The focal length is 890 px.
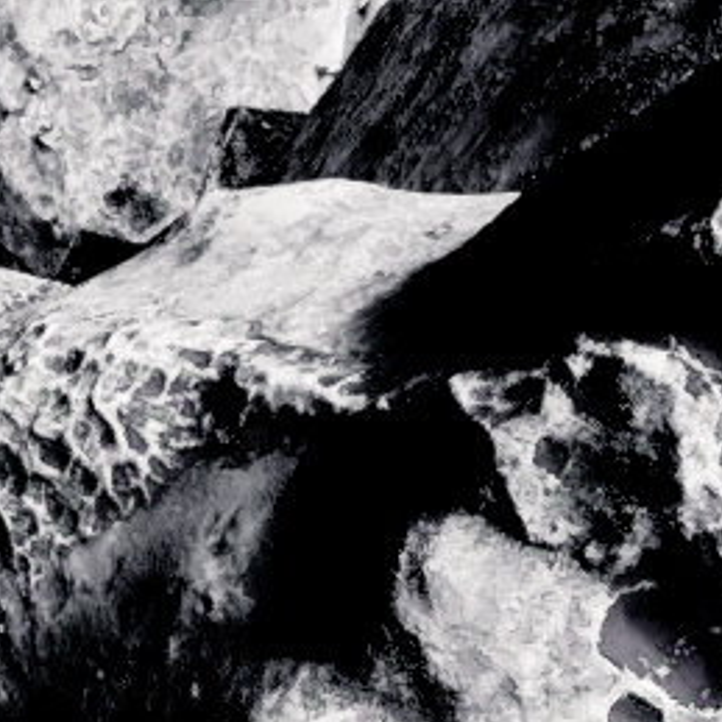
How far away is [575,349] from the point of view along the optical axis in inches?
90.9

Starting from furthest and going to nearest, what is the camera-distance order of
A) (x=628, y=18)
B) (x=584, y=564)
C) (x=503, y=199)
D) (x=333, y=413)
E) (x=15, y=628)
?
(x=628, y=18), (x=503, y=199), (x=15, y=628), (x=333, y=413), (x=584, y=564)

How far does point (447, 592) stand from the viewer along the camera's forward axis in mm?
2262

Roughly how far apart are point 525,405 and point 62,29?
1330 centimetres

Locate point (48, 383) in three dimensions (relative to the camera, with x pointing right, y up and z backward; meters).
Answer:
(-1.26, -0.09, -3.42)

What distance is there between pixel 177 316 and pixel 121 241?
10646mm

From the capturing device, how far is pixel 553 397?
2271mm

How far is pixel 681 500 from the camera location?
214cm

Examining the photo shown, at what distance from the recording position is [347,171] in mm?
12229

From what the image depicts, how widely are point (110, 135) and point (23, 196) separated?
1.70m

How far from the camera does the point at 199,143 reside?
44.1 ft

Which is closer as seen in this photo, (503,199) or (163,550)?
(163,550)

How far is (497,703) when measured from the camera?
2.25 metres

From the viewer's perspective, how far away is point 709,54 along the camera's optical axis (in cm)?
769

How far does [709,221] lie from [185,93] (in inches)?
494

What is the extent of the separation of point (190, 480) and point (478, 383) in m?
1.23

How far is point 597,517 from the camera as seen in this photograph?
2.20 m

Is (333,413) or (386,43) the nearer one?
(333,413)

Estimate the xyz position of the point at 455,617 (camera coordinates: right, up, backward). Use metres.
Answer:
(0.23, -0.66, -2.26)

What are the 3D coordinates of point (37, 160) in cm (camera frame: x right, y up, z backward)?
(-514, 311, -1390)

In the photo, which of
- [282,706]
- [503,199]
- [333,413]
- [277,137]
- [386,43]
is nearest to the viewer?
[282,706]

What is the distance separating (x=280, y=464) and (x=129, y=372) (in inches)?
31.4

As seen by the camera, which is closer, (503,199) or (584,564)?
(584,564)
